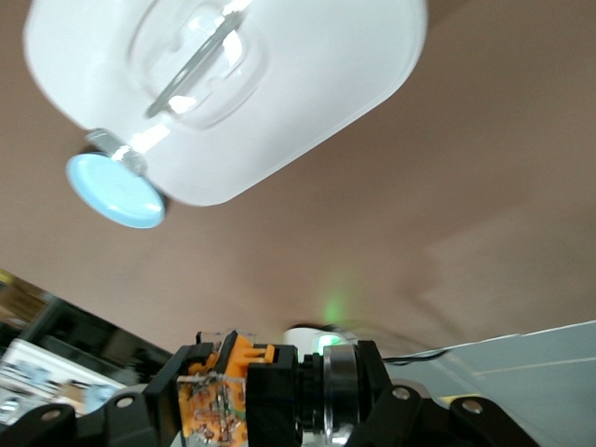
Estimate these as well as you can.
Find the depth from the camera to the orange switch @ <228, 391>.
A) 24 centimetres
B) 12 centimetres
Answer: B) 12 centimetres
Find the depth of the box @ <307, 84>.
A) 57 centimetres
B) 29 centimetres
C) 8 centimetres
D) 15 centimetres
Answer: B) 29 centimetres
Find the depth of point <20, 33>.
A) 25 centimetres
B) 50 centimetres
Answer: B) 50 centimetres
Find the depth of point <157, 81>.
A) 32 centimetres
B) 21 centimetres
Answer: A) 32 centimetres
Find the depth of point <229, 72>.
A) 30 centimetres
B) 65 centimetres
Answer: A) 30 centimetres
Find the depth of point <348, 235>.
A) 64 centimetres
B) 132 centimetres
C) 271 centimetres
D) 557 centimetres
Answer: A) 64 centimetres
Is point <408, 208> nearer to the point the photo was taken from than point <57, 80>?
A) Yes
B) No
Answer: B) No
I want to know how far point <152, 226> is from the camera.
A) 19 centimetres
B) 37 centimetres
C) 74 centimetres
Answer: C) 74 centimetres
